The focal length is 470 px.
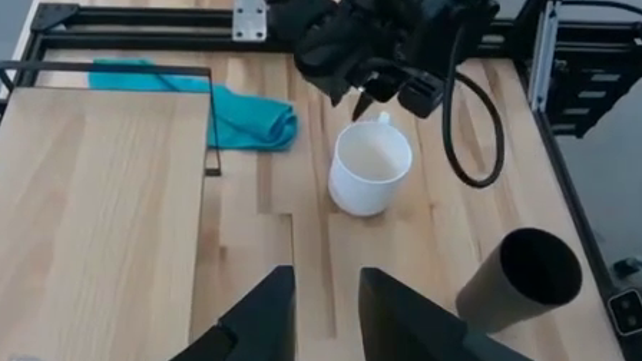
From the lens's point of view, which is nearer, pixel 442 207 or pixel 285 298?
pixel 285 298

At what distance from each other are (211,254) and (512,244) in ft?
1.060

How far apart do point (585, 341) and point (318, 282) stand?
30.8 cm

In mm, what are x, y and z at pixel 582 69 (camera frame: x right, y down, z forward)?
(432, -183, 811)

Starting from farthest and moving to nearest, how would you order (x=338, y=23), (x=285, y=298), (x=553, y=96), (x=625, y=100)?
(x=625, y=100), (x=553, y=96), (x=338, y=23), (x=285, y=298)

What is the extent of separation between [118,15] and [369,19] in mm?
489

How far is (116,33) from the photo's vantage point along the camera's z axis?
690mm

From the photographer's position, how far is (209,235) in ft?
1.794

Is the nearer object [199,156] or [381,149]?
[199,156]

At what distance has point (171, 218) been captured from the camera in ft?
1.288

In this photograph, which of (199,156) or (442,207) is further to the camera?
(442,207)

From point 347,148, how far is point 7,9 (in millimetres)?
2039

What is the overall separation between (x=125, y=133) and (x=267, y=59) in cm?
33.2

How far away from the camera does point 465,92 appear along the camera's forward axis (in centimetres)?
73.0

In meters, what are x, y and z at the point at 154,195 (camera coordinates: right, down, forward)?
(-0.149, 0.013, 0.402)

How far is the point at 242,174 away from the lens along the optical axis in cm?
59.9

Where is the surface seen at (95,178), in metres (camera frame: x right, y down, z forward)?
(-0.203, -0.002, 0.403)

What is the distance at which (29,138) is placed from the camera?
1.368ft

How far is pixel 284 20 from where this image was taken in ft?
1.548

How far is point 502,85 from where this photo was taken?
74.7 cm

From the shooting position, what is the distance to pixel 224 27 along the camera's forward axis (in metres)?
0.733

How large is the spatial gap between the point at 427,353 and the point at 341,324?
46.4cm

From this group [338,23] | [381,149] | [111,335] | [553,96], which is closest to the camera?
[111,335]
